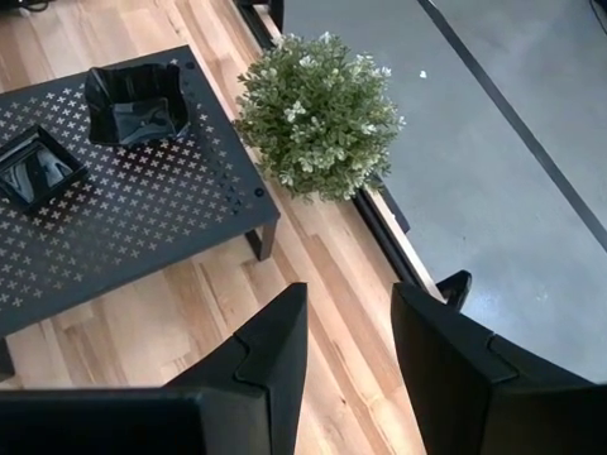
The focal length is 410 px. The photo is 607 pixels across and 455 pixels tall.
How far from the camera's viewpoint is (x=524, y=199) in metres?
1.66

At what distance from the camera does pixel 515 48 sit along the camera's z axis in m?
2.01

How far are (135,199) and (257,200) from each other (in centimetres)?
11.2

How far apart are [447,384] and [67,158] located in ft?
1.29

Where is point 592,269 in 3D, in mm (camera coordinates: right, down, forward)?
(1136, 167, 1566)

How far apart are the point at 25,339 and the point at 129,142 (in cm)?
26.3

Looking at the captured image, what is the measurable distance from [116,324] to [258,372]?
48.2cm

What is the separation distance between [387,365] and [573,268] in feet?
4.63

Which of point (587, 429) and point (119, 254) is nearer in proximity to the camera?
point (587, 429)

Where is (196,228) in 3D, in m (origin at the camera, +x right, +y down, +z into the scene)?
(-0.099, 0.001, 0.385)

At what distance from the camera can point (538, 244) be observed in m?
1.58

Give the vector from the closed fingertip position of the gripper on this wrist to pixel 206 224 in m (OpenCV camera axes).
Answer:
(-0.104, -0.022, 0.279)

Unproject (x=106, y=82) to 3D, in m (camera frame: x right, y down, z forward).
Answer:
(-0.190, -0.140, 0.403)

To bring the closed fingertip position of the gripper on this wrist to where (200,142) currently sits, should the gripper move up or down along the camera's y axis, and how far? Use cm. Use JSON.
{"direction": "up", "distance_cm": 10.5}

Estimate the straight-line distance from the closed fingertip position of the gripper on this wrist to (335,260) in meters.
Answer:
0.45

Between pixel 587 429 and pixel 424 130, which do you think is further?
pixel 424 130

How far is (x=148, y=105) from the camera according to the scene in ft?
1.39

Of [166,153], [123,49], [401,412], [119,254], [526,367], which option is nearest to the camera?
[526,367]

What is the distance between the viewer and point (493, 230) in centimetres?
157.5

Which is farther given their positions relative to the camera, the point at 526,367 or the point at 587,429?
the point at 526,367

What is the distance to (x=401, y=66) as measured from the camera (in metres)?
1.86

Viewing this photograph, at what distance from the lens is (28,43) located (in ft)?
2.00

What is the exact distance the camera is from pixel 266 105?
41.5cm

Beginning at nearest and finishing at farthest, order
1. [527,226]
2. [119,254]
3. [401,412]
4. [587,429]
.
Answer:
[587,429], [119,254], [401,412], [527,226]

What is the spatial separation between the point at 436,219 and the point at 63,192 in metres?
1.39

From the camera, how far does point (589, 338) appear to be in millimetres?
1449

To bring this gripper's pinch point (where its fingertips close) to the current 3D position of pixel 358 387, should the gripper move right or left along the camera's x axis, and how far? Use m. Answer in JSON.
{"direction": "right", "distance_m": 0.053}
